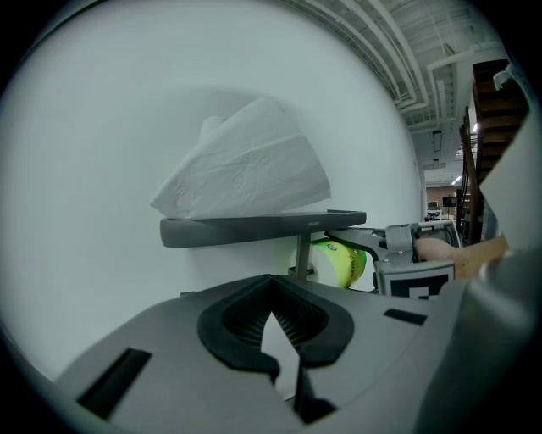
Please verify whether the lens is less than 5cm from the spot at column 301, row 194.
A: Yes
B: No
B
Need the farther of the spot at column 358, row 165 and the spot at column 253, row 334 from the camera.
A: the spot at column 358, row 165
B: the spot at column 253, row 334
A
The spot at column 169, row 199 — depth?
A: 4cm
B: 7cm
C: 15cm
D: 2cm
B
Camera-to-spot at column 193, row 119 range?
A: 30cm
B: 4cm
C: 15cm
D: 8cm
C
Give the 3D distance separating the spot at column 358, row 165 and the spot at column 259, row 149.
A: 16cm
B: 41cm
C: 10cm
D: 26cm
B
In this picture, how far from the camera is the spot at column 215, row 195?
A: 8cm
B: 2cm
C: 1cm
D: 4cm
A
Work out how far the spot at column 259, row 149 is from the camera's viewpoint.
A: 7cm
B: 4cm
A
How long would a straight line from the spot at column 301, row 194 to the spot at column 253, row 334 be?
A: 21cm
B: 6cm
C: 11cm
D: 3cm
C
